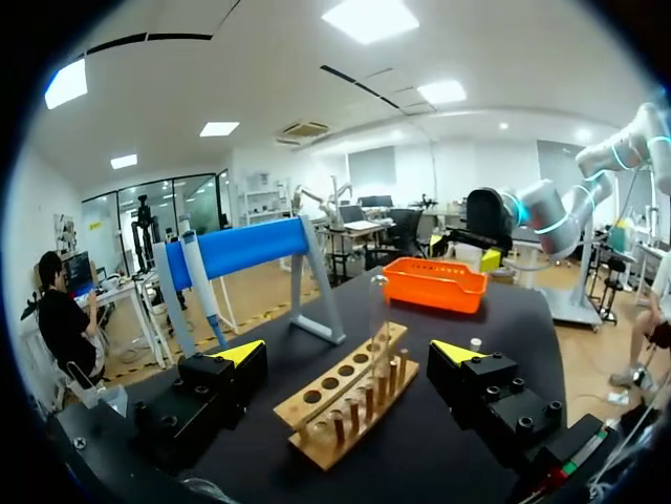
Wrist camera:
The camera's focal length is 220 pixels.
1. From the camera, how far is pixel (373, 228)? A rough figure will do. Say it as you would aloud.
Two hundred thirty-four centimetres
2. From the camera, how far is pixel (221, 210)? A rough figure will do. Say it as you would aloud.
Five hundred fifteen centimetres
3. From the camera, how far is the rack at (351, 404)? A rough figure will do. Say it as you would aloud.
Twenty-two centimetres
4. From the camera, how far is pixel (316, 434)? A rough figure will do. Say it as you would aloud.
Twenty-three centimetres
